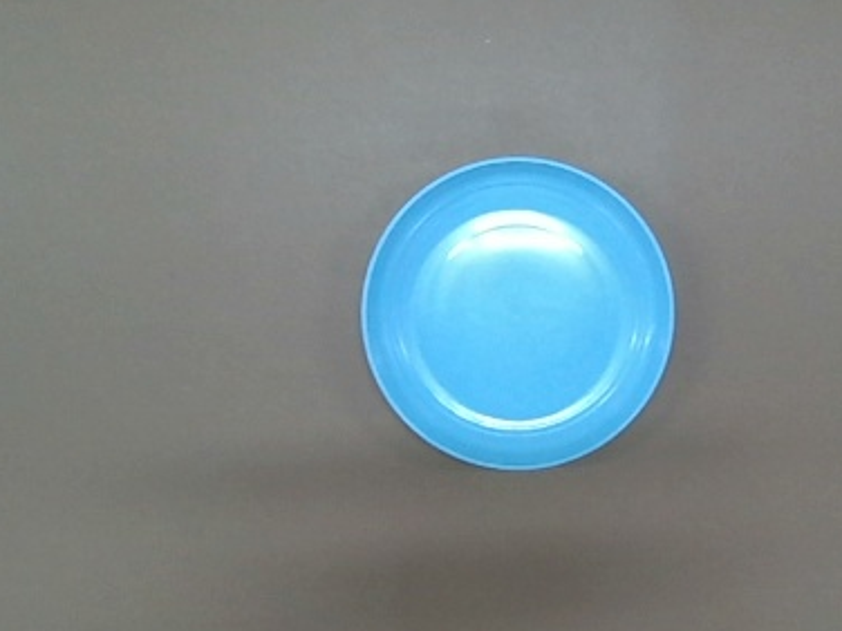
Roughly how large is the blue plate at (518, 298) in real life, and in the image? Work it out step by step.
Physical size ≈ 20.0 cm
Opposite edges: (518, 157), (518, 468)
Size in pixels = 468 - 157 = 311 px
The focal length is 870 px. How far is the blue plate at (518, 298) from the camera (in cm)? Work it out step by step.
Distance = focal length · physical size / size in pixels = 870 · 20.0 / 311 = 55.9 cm
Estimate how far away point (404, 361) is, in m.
0.561
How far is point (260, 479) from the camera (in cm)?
58.7
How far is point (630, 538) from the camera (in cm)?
60.2
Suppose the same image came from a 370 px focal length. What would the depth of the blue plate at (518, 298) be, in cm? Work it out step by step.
Distance = focal length · physical size / size in pixels = 370 · 20.0 / 311 = 23.8 cm
